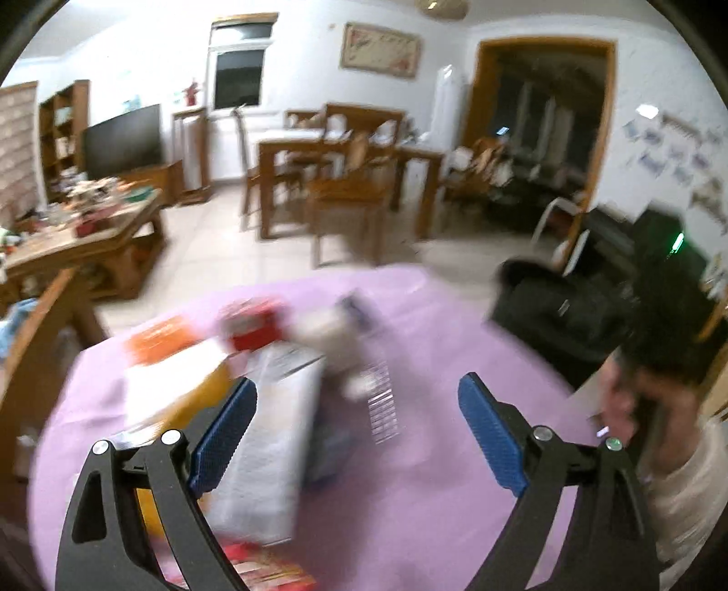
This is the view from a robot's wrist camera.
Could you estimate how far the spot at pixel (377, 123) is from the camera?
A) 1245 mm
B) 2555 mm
A)
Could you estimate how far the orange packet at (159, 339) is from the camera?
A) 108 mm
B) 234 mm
B)
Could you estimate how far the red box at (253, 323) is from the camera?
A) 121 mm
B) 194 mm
B)
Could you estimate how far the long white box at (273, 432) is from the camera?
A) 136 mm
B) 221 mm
A)
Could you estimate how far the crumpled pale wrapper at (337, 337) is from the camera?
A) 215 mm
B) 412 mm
A)
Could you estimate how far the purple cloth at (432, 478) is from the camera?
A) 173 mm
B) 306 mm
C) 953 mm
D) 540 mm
A)
